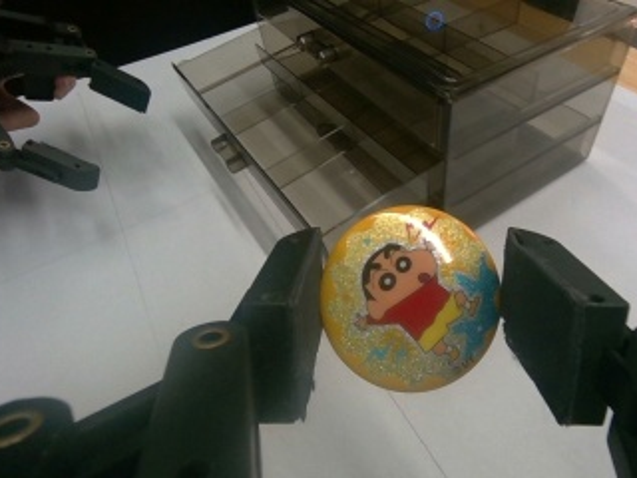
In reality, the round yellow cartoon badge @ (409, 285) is 3.6 centimetres wide.
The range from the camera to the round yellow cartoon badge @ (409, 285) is 8.4 centimetres.
